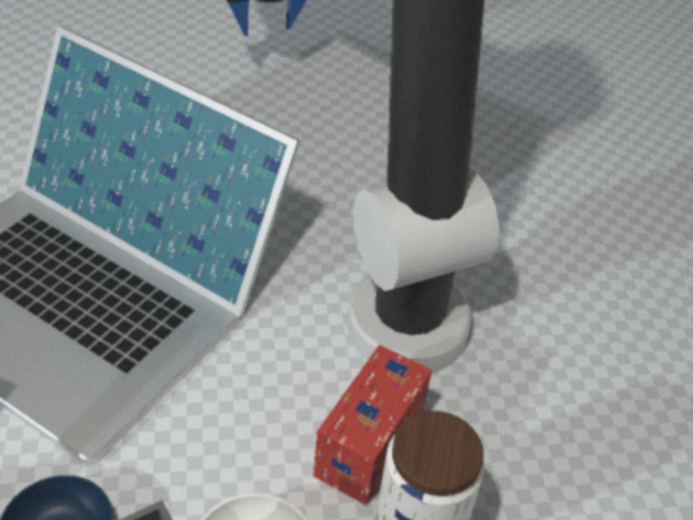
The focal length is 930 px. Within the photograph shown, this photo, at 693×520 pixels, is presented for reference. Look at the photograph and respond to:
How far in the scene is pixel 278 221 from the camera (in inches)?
47.02

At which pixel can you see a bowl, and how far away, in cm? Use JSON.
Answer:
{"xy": [50, 517], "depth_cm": 88.6}

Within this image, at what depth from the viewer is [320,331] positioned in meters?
1.072

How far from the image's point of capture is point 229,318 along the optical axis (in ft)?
3.479

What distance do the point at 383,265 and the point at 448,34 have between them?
0.253 meters

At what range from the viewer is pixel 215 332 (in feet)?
3.426

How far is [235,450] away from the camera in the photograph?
956 millimetres

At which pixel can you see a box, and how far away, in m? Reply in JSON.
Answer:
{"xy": [369, 422], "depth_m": 0.893}

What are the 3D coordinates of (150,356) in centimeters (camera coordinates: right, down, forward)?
(-21.1, 10.3, 101.5)

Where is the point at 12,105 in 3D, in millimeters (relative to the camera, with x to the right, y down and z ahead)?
(-474, -220, 1322)

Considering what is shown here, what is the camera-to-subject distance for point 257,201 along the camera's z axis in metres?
1.025

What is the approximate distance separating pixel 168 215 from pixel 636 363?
565 mm

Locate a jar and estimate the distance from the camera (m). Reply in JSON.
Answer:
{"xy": [429, 488], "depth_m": 0.787}

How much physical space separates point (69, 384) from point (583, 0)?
45.04 inches

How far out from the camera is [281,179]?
3.302 ft

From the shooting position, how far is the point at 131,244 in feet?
3.661
